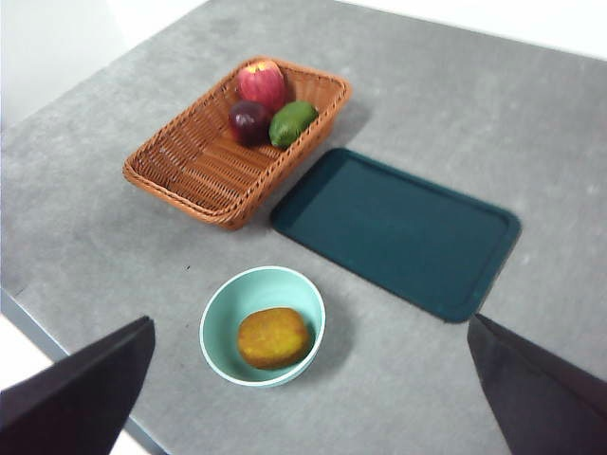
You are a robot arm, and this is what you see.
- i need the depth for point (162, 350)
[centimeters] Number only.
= 46.3
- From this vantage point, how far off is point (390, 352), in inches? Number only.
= 16.8
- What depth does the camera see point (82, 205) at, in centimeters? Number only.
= 61.0
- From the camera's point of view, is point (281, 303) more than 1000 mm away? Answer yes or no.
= No.
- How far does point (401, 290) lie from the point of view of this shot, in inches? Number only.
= 18.2
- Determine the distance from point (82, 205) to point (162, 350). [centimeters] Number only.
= 27.5
